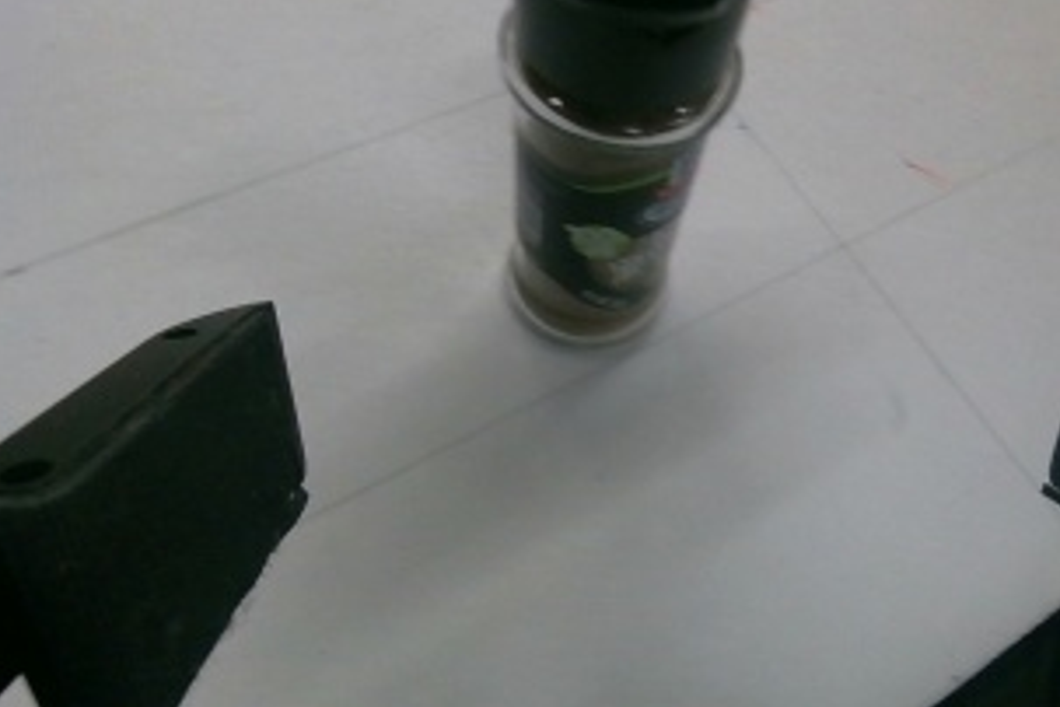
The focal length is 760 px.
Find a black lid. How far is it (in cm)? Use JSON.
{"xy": [627, 43], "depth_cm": 10.9}
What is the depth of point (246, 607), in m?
0.16
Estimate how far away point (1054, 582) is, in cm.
18.5
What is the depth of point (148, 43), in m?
0.22
